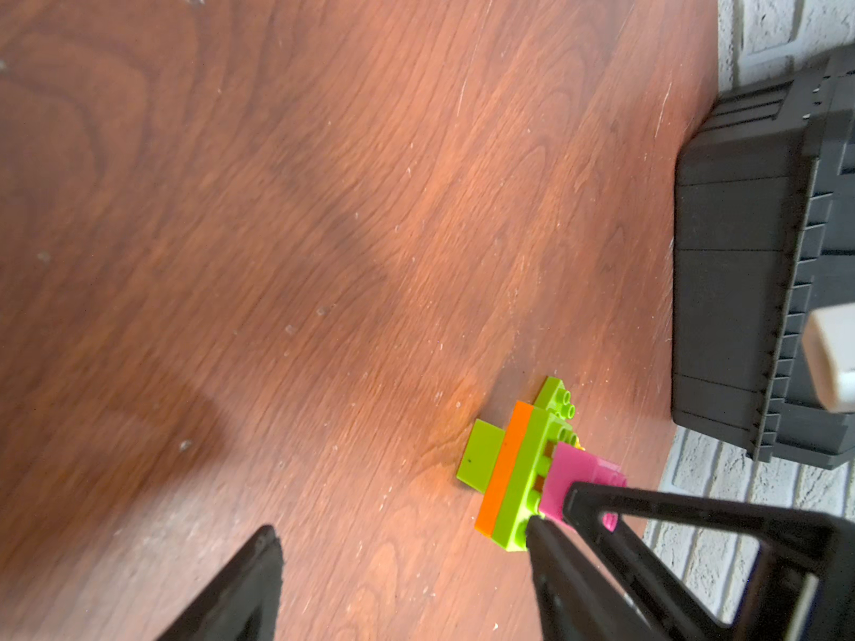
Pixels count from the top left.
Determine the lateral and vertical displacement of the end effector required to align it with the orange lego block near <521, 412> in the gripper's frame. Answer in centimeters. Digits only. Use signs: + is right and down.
5.8, 3.0
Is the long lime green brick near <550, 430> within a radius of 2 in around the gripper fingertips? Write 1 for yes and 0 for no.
0
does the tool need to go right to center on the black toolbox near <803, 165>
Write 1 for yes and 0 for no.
1
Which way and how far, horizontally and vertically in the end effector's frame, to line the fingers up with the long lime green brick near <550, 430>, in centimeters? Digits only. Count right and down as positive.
7.0, 3.4
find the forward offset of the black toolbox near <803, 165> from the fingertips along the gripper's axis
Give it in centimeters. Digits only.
25.6
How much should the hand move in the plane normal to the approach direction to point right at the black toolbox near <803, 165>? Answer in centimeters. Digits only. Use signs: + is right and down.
32.2, -6.8
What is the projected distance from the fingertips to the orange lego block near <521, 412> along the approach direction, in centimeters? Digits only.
8.4
